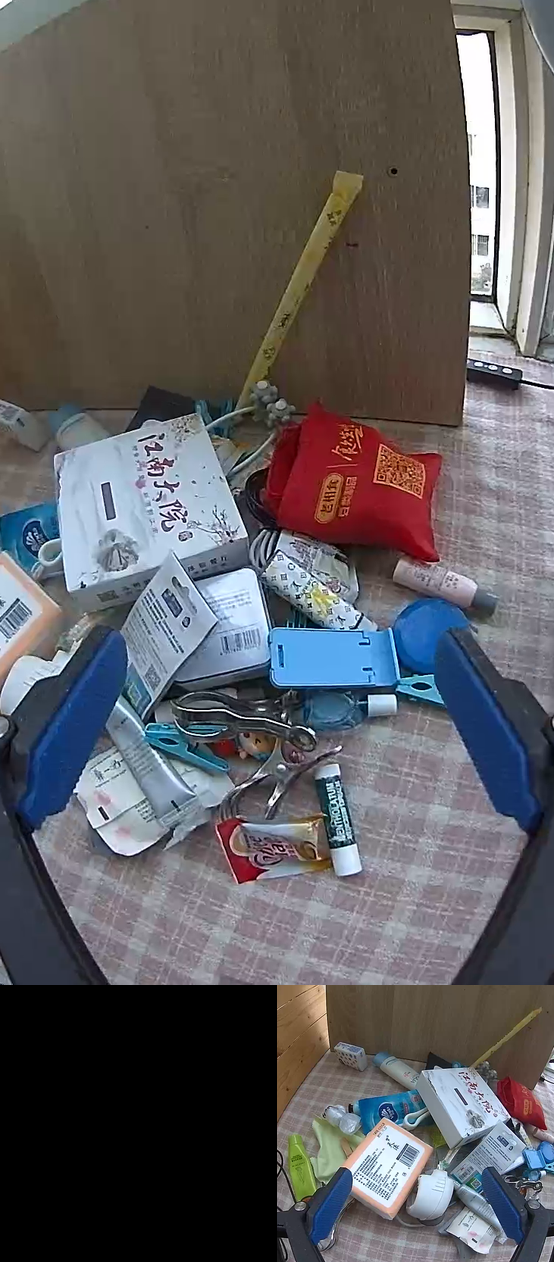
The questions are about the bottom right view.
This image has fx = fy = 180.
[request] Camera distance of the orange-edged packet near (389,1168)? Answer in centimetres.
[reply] 19.9 centimetres from the camera.
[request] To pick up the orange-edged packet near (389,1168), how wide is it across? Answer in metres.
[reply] roughly 0.082 metres
